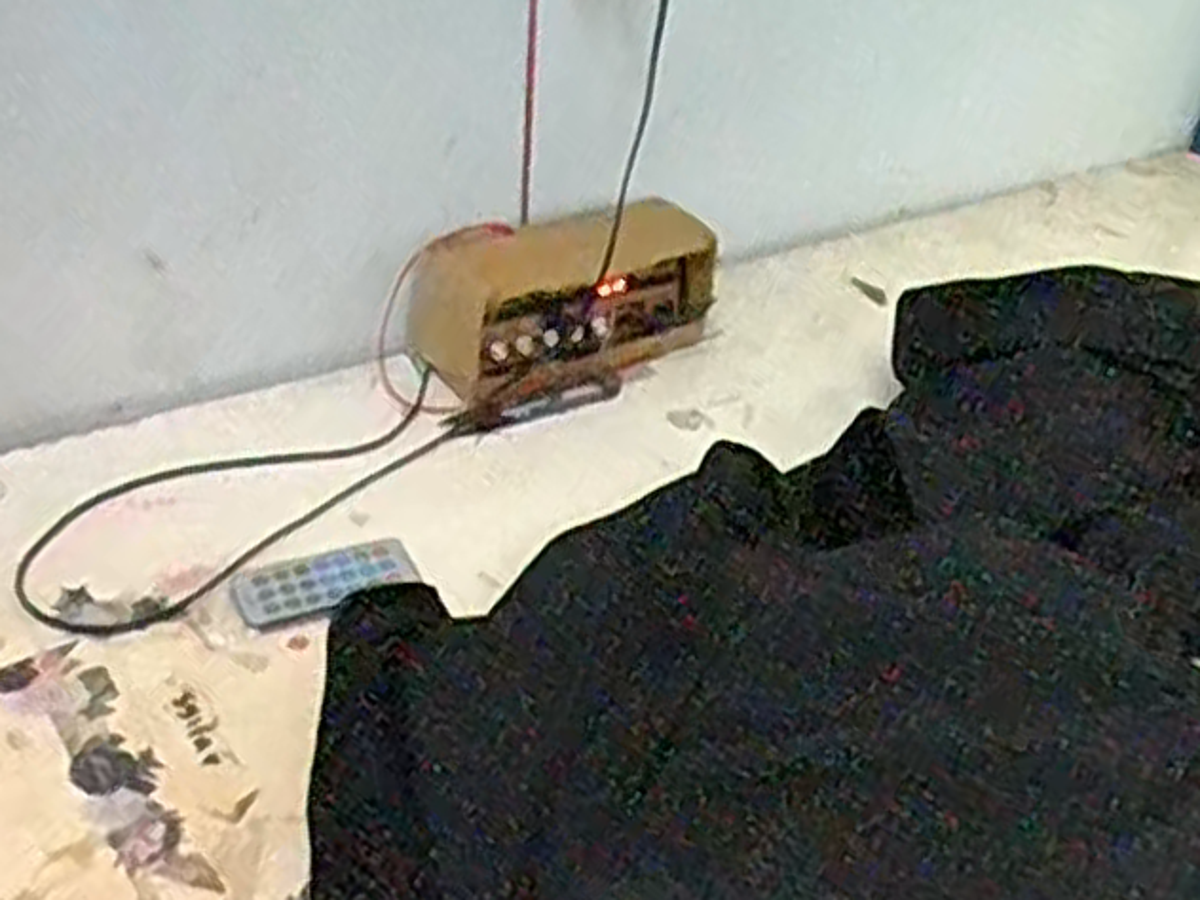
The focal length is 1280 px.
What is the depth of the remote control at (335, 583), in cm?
62.5
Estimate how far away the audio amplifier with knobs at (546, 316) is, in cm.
80.4
